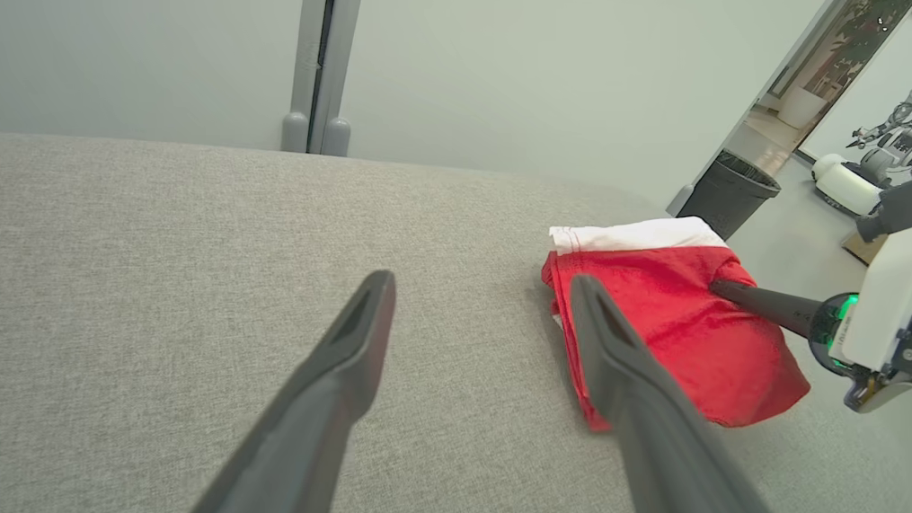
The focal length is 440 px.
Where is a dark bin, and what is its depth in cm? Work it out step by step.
Pixel: (726, 193)
Edges: (700, 178), (749, 216)
Apparent span = √((749 − 700)² + (216 − 178)²) = 62 px
Actual span ≈ 18.5 cm
Depth = focal length × actual span ÷ apparent span = 440 × 18.5 ÷ 62 = 131.3 cm
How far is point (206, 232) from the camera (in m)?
0.282
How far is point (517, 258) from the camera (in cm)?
38.6
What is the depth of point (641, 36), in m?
0.862
